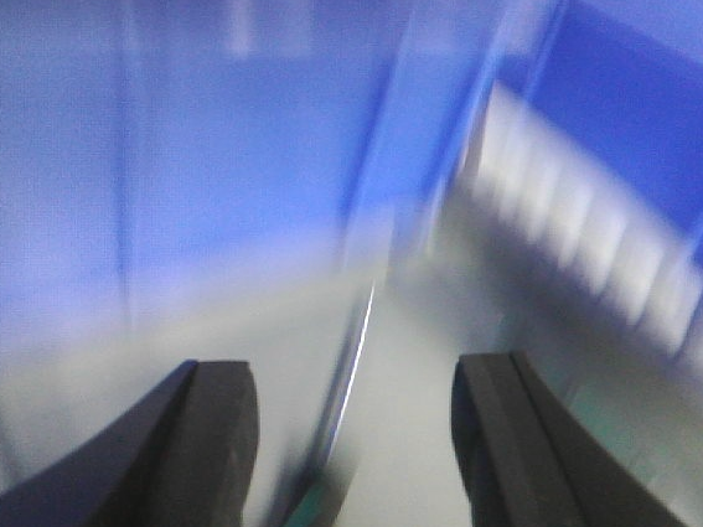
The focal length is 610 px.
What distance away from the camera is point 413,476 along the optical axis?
0.30 meters

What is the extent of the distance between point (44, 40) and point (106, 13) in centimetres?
2.4

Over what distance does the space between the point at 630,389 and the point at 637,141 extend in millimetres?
241

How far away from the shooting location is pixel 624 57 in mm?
500

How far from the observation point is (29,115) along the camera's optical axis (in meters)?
0.23

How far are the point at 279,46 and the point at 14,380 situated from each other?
0.653ft

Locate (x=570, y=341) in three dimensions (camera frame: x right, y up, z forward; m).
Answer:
(0.139, -0.049, 0.393)

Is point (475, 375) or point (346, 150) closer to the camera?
point (475, 375)

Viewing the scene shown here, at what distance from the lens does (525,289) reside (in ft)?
1.39

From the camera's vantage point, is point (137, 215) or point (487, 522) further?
point (137, 215)

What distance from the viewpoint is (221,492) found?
0.249 feet

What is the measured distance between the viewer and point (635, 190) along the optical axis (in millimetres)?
525

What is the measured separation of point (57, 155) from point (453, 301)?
0.26m

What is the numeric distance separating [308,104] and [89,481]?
25.8 cm

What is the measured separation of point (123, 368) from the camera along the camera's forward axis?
31.3cm

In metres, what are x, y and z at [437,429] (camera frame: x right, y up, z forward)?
(0.045, -0.087, 0.327)

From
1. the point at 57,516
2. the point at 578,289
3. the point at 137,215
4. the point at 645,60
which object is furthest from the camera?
the point at 645,60

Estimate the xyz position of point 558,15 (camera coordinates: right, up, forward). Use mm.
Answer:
(180, 215, 526)

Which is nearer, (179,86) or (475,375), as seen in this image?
(475,375)

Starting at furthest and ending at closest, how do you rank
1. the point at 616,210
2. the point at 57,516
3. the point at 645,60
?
1. the point at 616,210
2. the point at 645,60
3. the point at 57,516

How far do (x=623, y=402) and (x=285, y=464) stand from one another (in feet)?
0.66

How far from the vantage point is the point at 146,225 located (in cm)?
29.9

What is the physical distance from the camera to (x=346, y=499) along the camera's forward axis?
11.27 inches
